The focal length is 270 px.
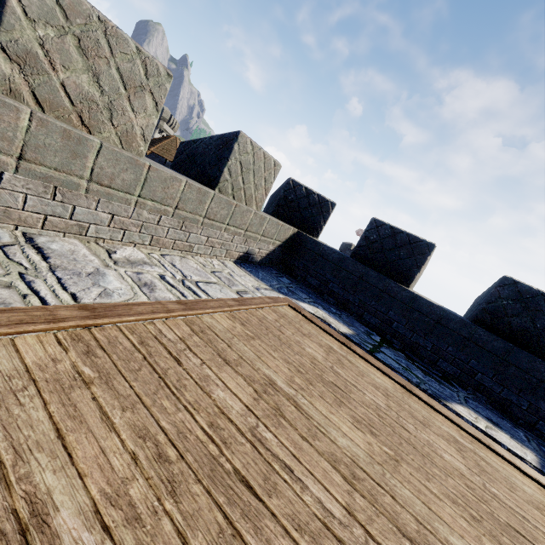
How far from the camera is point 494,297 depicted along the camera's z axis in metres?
4.73

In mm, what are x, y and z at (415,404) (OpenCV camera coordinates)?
(1620, 1495, 3096)

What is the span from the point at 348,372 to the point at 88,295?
2.61m

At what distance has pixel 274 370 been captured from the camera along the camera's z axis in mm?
2342

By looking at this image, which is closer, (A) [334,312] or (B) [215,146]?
(B) [215,146]

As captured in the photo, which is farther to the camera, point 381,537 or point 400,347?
point 400,347

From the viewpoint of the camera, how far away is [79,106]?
8.36 ft

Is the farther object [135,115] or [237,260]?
[237,260]

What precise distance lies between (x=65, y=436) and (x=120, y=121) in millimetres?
2933

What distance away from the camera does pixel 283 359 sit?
2.59 m

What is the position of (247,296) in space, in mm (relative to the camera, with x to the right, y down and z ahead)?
(-342, 331, 3715)

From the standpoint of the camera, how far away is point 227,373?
79.2 inches

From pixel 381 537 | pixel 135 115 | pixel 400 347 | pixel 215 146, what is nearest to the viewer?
pixel 381 537

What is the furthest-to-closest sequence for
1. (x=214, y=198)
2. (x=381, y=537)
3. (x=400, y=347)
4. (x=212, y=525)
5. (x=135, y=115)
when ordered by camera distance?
(x=400, y=347), (x=214, y=198), (x=135, y=115), (x=381, y=537), (x=212, y=525)

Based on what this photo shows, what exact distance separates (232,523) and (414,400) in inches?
109

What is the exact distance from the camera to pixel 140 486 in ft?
3.59

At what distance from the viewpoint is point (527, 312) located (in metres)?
4.50

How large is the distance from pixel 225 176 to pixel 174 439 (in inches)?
148

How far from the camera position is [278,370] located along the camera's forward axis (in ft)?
7.80

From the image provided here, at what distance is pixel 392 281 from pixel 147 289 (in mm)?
4439

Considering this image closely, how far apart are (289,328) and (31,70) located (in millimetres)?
3398

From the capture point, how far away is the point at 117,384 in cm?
148

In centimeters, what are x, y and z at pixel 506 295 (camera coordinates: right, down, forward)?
(399, 38, 465)
